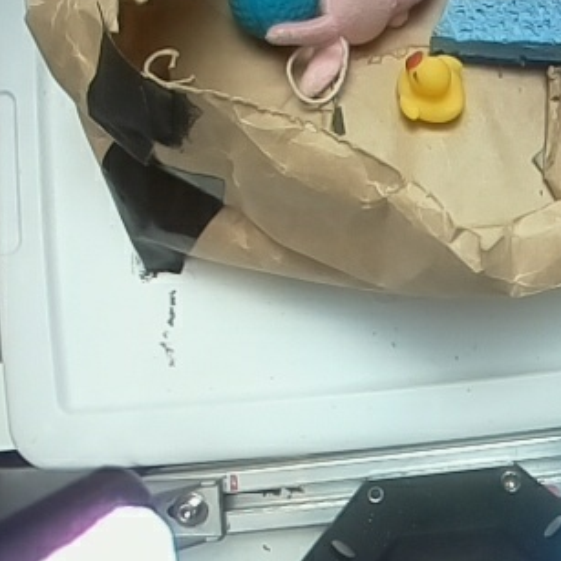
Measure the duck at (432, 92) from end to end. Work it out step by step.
Actual size ~ 3.0 cm
Edge pixels: (432, 55), (432, 123)
Apparent size = 123 - 55 = 68 px
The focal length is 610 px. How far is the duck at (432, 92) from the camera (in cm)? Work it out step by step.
Depth = focal length * actual size / apparent size = 610 * 3.0 / 68 = 26.9 cm
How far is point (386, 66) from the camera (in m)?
0.29
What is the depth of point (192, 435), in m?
0.28
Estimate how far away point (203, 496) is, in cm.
27.3
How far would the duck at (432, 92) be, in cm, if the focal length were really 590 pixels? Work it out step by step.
Depth = focal length * actual size / apparent size = 590 * 3.0 / 68 = 26.0 cm
